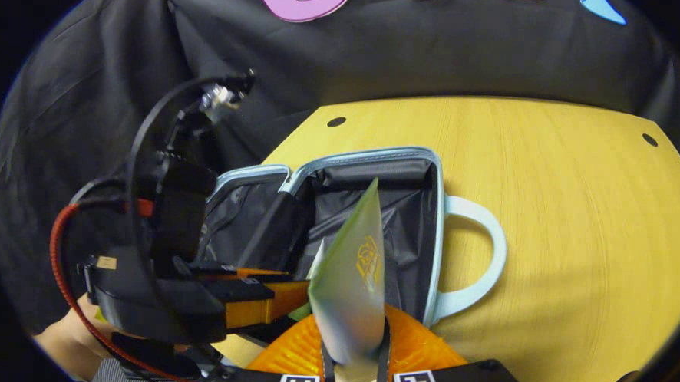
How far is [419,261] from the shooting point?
27.0 cm

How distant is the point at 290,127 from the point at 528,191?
743 millimetres

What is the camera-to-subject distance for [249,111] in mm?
781

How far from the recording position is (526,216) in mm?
275

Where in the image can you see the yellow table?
[575, 226]

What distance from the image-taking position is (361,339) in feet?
0.253

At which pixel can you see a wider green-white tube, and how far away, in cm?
(352, 278), 7.8 cm

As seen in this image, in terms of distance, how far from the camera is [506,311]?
0.195 meters

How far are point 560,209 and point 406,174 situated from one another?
259 mm

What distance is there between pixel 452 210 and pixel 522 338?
8.20 inches

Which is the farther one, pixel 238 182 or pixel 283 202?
pixel 238 182

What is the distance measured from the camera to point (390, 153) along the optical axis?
35.8cm

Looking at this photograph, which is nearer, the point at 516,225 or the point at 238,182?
the point at 516,225

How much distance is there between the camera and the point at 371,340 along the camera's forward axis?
0.269 feet

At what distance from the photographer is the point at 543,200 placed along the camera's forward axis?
280mm

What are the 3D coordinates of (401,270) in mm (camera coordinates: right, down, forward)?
(76, 111, 281)

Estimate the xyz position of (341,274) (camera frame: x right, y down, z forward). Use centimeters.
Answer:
(0.0, 3.0, 7.3)

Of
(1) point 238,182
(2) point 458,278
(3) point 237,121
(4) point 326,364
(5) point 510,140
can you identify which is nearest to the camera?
(4) point 326,364

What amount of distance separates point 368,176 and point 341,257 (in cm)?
32.5
